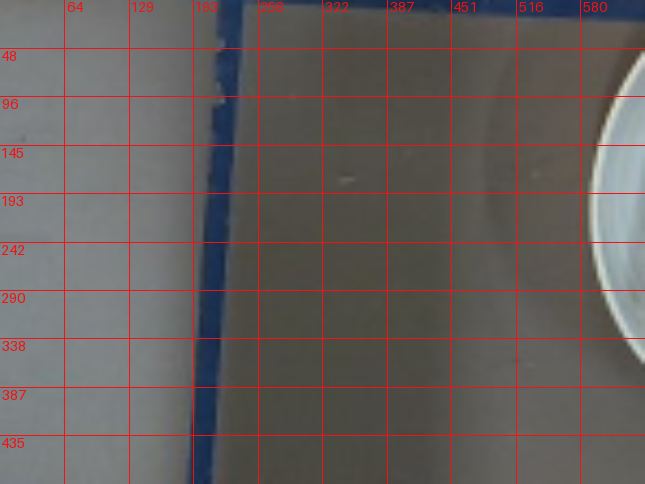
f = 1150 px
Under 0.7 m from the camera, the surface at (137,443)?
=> yep
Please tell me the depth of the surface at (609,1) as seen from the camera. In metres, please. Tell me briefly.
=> Roughly 0.453 m from the viewpoint.
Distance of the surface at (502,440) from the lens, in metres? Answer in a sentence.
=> It's about 0.496 m away.
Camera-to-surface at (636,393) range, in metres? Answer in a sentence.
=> Its depth is about 0.497 m.
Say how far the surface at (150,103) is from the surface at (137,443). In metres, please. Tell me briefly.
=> 0.141 m
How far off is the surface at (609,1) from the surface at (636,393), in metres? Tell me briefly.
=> approx 0.162 m
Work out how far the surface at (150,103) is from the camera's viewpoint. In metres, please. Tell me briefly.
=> Depth: 0.442 m.
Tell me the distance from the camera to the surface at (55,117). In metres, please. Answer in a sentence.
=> The surface at (55,117) sits about 0.439 m away.
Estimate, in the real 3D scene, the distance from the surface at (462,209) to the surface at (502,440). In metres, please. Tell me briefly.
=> Close to 0.100 m.
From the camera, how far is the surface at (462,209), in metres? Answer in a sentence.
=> I'd estimate 0.468 m.
